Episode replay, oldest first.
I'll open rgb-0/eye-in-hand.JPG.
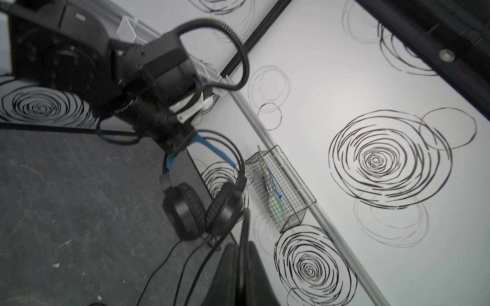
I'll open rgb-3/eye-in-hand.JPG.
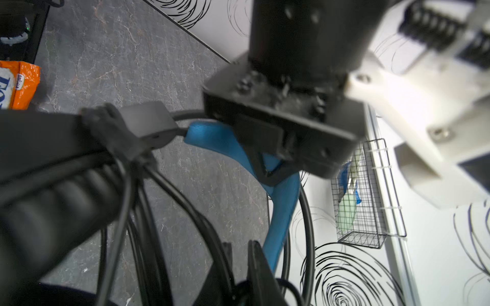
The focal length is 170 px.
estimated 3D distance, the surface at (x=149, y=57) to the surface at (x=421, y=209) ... 83.6 centimetres
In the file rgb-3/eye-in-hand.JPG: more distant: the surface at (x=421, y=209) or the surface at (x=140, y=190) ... the surface at (x=421, y=209)
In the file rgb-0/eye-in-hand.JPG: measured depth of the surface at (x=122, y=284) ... 44.3 centimetres
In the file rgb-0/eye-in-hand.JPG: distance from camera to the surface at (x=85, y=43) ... 14.9 centimetres
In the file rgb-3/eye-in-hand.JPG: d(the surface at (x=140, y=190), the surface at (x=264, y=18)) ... 8.6 centimetres
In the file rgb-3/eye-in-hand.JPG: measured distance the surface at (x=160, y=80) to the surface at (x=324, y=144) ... 51.8 centimetres
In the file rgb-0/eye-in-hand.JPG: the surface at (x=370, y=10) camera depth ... 59.3 centimetres
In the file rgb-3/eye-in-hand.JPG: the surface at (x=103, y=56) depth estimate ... 38.3 centimetres
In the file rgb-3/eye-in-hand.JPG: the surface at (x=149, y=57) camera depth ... 46.3 centimetres
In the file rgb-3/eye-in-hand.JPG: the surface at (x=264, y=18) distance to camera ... 7.0 centimetres
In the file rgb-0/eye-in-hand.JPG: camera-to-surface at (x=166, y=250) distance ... 57.1 centimetres
